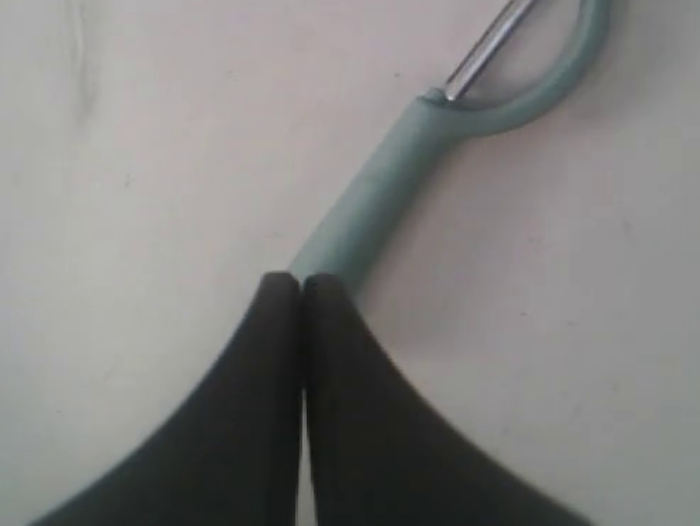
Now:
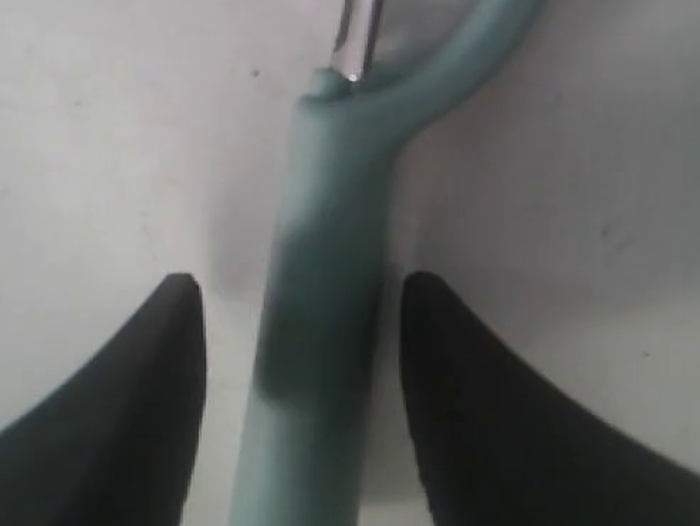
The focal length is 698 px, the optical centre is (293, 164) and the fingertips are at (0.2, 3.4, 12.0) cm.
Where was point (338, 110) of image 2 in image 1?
[437, 109]
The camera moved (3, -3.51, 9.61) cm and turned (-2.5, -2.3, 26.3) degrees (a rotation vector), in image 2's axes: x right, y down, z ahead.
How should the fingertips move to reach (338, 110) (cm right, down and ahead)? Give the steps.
In image 1: (437, 109)
Lens distortion: small
Corrected for the turn = (437, 109) rotated by (2.5, 2.3, -26.3) degrees = (420, 13)
Parallax in y = 13 - 110 = -97 px
Pixels from centre = 13 - 164 = -151 px
Depth = (focal length * move down - pixels from centre * move ahead) / parallax = (698 * (-3.51) - (-151) * 9.61) / (-97) = (-2449.98 - (-1451.11)) / (-97) = -998.87 / (-97) = 10.3 cm
Right of the camera = (x - centre x) * depth / focal length = (338 - 293) * 10.3 / 698 = 0.7 cm
Down from the camera = (y - centre y) * depth / focal length = (110 - 164) * 10.3 / 698 = -0.8 cm
From the fingertips = (right, down, depth) - fingertips = (0.7, -0.8, 10.3) - (0.2, 3.4, 12.0) = (0.5, -4.2, -1.7) cm
Between the fingers? no
